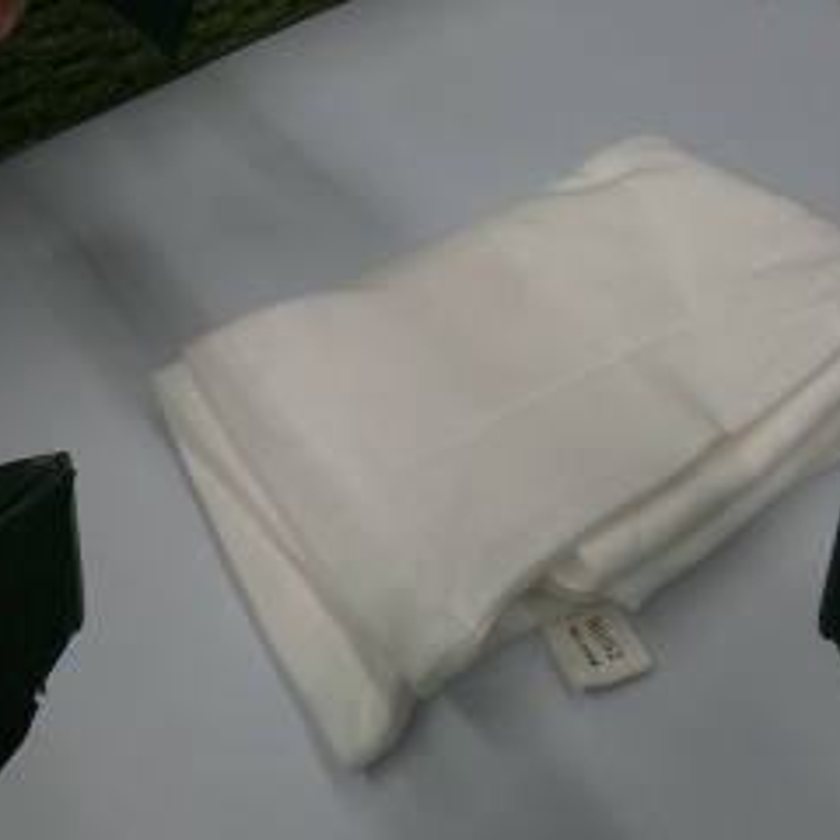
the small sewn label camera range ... 20 centimetres.
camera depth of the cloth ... 21 centimetres.
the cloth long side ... 20 centimetres.
